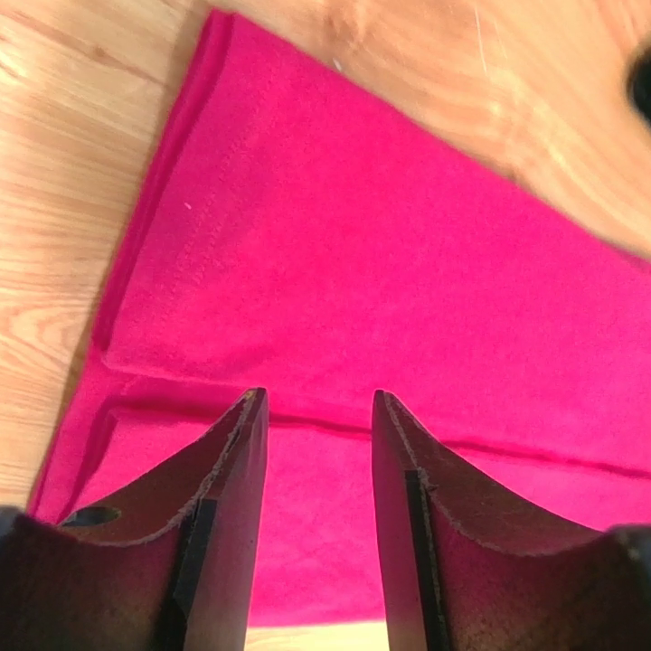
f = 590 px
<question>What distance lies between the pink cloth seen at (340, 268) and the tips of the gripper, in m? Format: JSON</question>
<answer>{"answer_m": 0.079}</answer>
